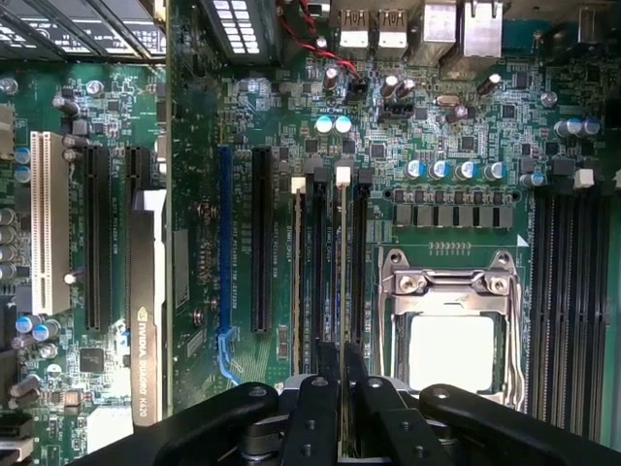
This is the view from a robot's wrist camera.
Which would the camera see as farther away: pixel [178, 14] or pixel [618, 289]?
Pixel [618, 289].

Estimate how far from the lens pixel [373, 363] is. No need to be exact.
0.19 m.

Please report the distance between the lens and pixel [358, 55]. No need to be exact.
0.18 m.

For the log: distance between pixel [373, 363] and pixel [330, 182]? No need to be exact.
0.09 m.

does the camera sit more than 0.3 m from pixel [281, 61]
Nope.

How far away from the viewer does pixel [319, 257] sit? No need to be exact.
0.19 m.

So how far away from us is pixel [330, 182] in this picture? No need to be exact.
0.19 m.

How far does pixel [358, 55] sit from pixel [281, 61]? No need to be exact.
0.04 m.

